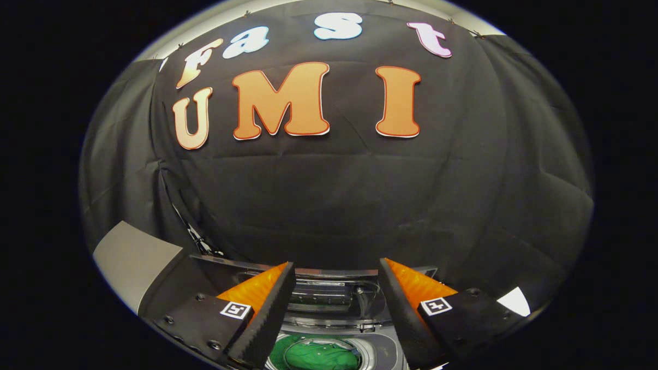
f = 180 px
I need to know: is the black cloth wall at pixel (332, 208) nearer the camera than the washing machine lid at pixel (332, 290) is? no
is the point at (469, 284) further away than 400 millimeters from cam yes
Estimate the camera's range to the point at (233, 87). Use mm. Approximately 553 millimeters.
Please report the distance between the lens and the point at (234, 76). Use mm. Depth: 533 millimeters.
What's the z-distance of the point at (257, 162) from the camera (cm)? Roughly 69 centimeters from the viewpoint.
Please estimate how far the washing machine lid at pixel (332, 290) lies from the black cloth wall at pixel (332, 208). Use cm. My estimate is 55 centimeters.
